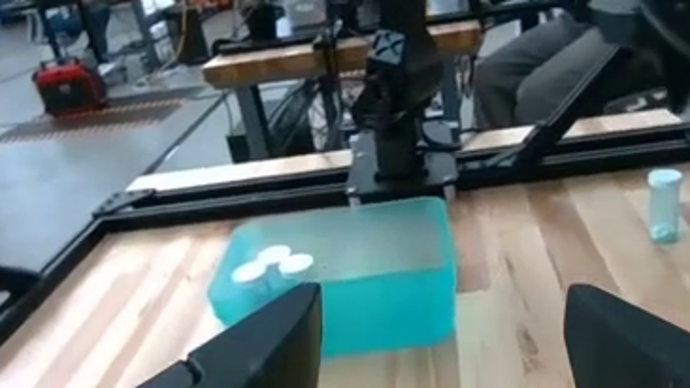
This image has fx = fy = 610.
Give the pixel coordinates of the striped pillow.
Not in view.
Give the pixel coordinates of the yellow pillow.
Yellow pillow not visible.
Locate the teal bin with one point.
(359, 285)
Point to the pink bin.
Not in view.
